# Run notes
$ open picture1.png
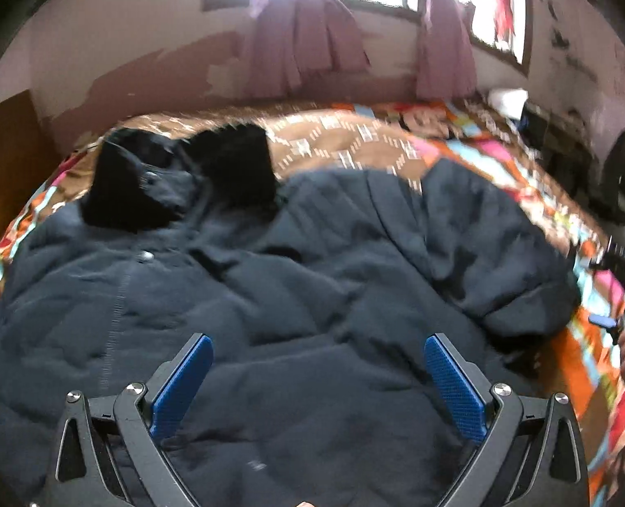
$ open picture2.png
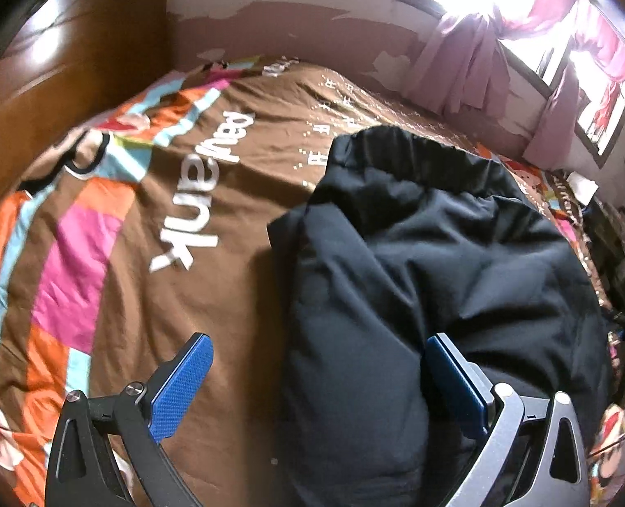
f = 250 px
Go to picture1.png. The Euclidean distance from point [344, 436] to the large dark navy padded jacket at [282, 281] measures 11.4 cm.
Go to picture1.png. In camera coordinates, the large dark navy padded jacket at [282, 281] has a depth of 18.0 cm.
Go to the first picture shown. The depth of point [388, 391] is 12.3 cm.
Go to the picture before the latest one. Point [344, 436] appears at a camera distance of 10.5 cm.
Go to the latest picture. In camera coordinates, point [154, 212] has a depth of 23.5 cm.
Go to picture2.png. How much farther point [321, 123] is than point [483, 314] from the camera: 28.0 cm.
